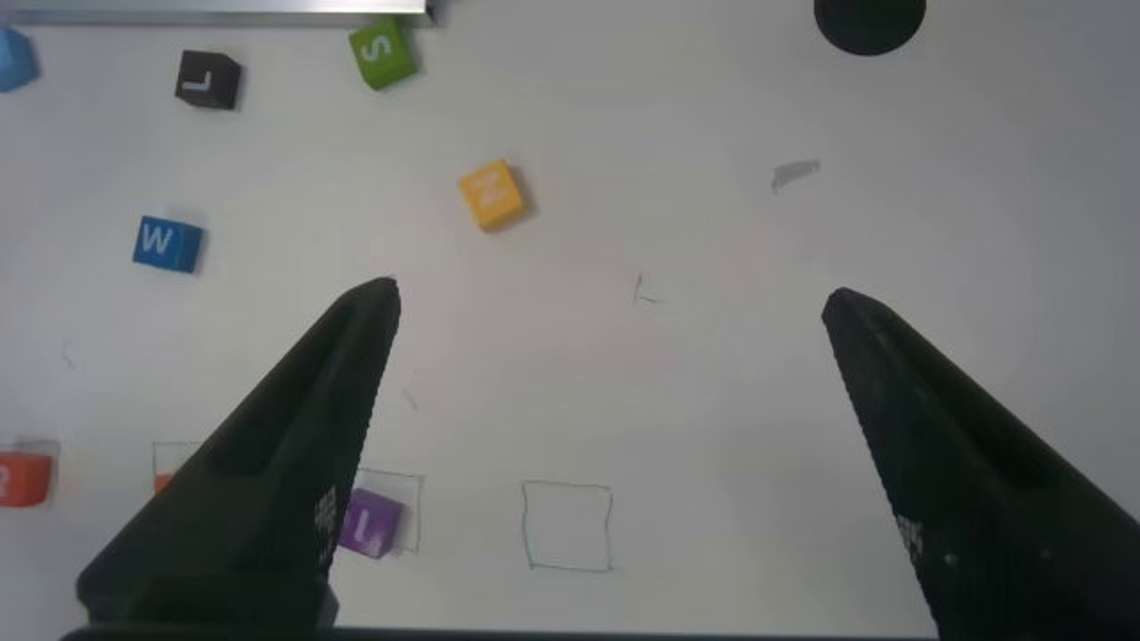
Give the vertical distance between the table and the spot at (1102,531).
24.7 cm.
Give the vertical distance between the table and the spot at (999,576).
24.4 cm.
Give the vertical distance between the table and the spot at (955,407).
22.9 cm.
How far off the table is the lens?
32.6 cm.
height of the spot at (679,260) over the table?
0.0 cm.
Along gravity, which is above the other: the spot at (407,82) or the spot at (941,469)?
The spot at (941,469).
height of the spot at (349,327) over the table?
22.8 cm.
